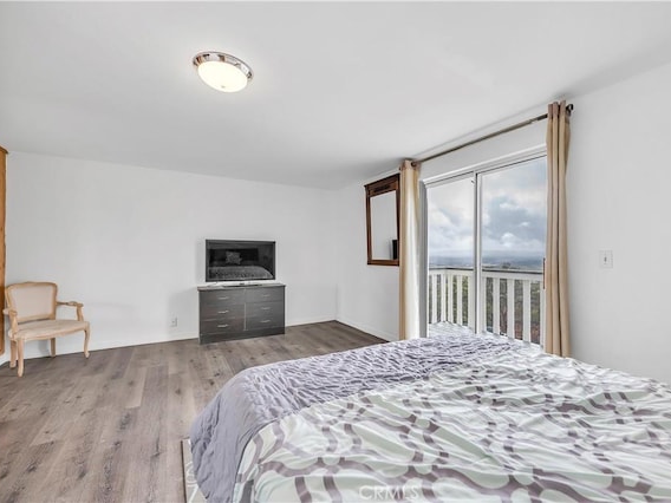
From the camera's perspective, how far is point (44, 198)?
382 centimetres

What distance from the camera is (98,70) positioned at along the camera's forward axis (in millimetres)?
1971

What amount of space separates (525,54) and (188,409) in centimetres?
333

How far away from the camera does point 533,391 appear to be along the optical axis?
1203 mm

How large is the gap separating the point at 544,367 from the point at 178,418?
2.42 metres

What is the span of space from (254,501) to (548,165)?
267cm

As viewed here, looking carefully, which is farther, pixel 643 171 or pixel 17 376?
pixel 17 376

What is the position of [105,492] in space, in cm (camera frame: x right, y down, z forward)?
(-115, 121, 161)

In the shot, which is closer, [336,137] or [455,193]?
[336,137]

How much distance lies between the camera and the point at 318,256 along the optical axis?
5.54 m

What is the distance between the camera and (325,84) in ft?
6.86

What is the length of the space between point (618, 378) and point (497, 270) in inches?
78.0

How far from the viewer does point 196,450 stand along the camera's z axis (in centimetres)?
152

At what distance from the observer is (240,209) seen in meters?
4.91

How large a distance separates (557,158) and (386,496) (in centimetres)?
249

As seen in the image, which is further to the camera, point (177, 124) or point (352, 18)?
point (177, 124)

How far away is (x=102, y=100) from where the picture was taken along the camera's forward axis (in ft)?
7.78

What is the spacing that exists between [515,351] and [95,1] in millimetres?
2694

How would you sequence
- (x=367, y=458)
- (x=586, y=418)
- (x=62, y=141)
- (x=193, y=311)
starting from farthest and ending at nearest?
(x=193, y=311) > (x=62, y=141) > (x=586, y=418) > (x=367, y=458)

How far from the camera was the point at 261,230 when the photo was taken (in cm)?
507

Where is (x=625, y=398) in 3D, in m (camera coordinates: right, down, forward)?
(1.10, 0.56, 1.13)

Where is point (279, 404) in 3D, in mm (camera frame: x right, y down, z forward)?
(-205, 569, 1166)

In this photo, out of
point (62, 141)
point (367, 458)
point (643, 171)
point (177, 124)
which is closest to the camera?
point (367, 458)
